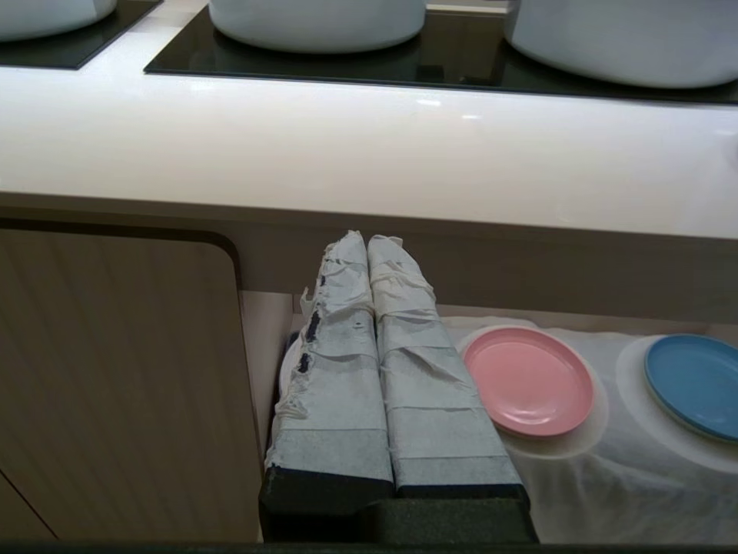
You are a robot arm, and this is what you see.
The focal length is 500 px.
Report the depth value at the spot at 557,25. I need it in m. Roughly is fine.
0.66 metres
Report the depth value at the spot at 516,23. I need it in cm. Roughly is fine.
71 centimetres
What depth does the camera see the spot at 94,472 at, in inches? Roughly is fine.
28 inches
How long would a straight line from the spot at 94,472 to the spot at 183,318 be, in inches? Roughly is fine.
16 inches
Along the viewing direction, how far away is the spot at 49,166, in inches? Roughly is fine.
17 inches
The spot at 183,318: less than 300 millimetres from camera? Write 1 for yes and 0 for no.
0
